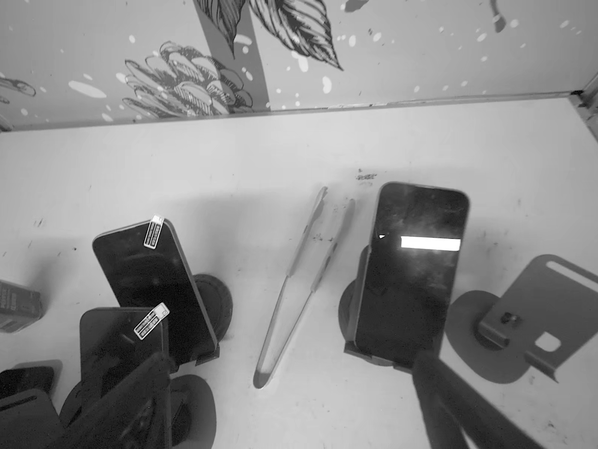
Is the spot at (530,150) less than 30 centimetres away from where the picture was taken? No
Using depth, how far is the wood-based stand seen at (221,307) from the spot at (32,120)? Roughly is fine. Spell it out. Sixty-five centimetres
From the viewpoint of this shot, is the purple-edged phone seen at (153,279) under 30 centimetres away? Yes
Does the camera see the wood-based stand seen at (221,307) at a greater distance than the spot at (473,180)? No
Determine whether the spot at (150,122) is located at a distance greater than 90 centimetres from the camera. No
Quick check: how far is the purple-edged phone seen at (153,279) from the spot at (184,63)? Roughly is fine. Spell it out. Thirty-nine centimetres
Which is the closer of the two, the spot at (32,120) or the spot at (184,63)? The spot at (184,63)
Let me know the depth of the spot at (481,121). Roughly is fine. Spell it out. Forty-one centimetres
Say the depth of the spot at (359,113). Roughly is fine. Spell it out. Forty-five centimetres
